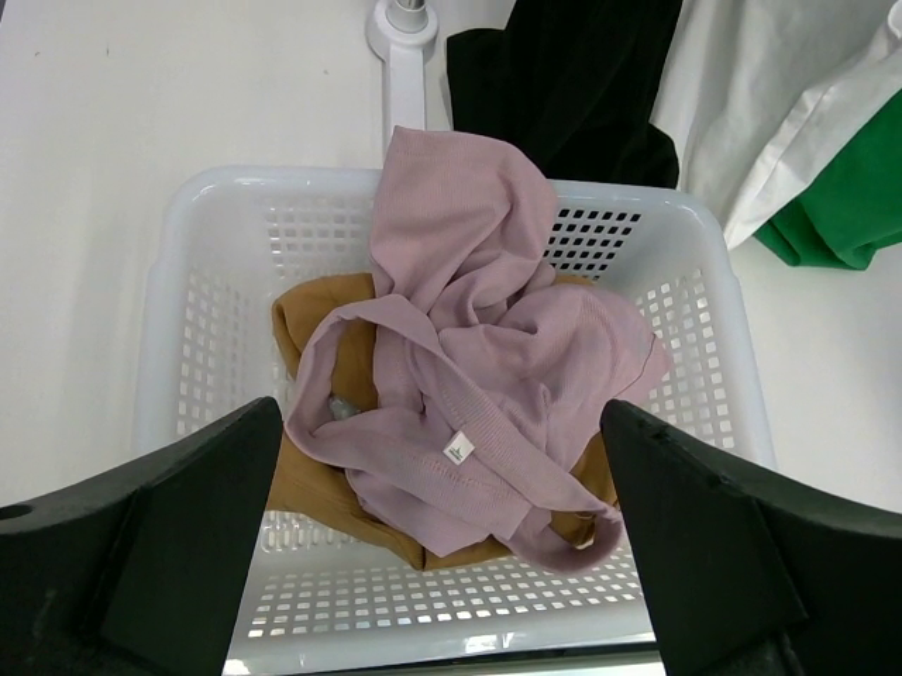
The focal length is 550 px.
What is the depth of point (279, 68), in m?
0.460
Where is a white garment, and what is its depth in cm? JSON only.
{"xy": [771, 83], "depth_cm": 41.3}
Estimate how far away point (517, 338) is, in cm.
31.7
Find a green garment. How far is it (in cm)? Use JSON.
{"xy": [847, 217], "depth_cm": 45.3}
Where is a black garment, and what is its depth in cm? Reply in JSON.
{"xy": [558, 85], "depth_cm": 37.6}
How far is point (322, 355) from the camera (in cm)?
34.8
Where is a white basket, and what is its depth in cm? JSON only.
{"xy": [330, 602], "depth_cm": 30.7}
